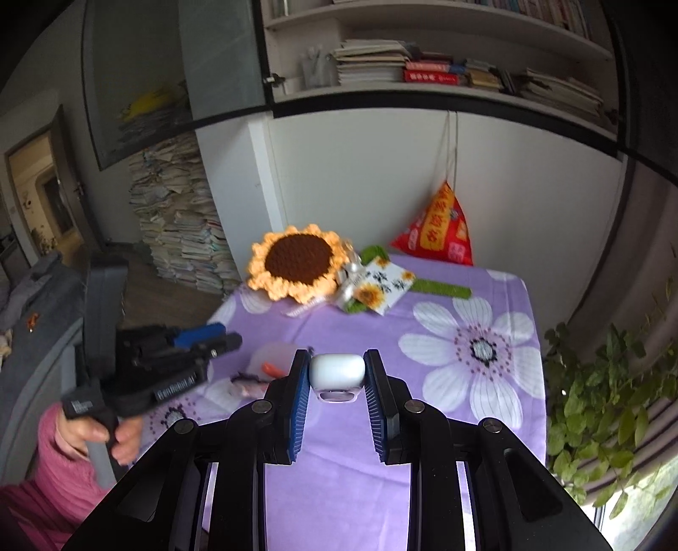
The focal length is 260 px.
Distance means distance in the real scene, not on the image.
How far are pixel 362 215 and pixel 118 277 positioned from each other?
0.698m

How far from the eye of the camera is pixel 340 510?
21.2cm

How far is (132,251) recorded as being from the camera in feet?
6.574

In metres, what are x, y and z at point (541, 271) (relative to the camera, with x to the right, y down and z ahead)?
(0.635, -0.055, 0.628)

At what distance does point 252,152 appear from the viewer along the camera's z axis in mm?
653

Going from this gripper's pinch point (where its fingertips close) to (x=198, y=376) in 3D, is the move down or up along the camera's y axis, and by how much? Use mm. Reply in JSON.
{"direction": "down", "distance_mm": 28}

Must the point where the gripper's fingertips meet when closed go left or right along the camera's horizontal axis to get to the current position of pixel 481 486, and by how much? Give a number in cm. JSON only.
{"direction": "right", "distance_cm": 3.9}

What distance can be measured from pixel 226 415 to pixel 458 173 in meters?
0.709

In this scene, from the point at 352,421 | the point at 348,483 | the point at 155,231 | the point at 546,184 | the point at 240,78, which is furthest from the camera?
the point at 155,231

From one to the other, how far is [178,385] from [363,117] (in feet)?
2.204

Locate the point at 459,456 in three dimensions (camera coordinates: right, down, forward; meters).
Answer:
(0.039, 0.053, 0.063)

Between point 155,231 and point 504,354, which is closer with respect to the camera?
point 504,354

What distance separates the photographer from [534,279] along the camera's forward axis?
2.147 feet

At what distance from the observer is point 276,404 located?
83 mm

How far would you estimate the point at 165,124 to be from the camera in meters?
0.934

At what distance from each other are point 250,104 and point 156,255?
1.284 m

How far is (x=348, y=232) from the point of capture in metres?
0.807

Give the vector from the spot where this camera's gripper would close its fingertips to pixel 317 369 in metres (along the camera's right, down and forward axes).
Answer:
(-0.009, -0.003, -0.024)

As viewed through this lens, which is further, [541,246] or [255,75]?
[541,246]

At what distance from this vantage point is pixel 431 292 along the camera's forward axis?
0.452 metres

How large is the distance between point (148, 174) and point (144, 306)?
2.715 feet

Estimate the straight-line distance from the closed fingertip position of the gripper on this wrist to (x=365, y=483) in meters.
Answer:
0.214

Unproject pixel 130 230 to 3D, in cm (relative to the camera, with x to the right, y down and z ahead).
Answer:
(-207.2, -59.4, 196.8)

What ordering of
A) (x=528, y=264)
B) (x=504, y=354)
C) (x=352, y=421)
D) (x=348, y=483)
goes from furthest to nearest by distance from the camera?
(x=528, y=264) → (x=504, y=354) → (x=352, y=421) → (x=348, y=483)

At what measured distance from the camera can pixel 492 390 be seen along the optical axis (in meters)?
0.300

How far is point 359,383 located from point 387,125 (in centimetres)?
64.5

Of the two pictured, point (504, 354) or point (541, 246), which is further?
point (541, 246)
